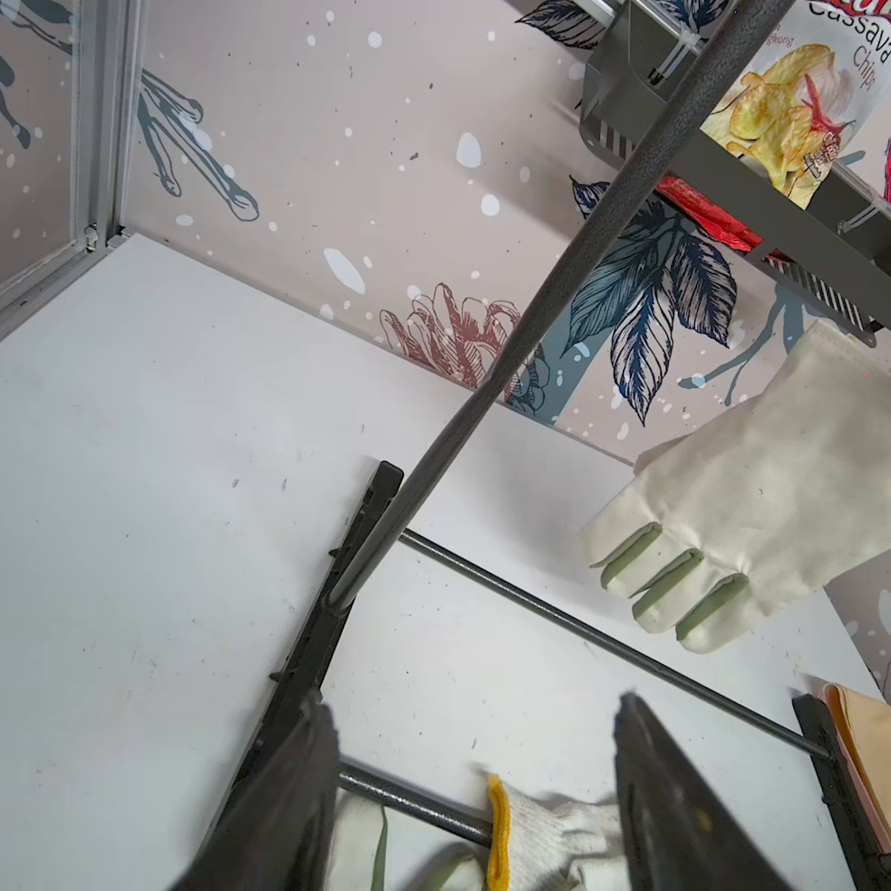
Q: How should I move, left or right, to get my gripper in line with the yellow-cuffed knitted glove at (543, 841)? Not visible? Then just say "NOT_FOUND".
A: right
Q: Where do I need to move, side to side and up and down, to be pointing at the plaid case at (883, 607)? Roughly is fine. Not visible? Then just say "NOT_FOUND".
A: NOT_FOUND
